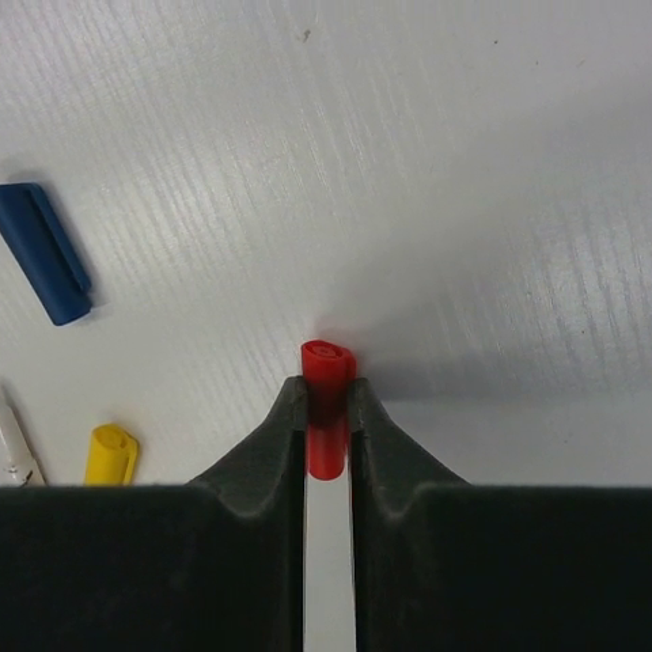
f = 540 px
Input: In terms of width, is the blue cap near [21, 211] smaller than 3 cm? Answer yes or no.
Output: Yes.
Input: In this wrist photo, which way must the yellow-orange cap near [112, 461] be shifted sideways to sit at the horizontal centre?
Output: right
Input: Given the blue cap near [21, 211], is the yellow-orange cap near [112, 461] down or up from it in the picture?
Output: down
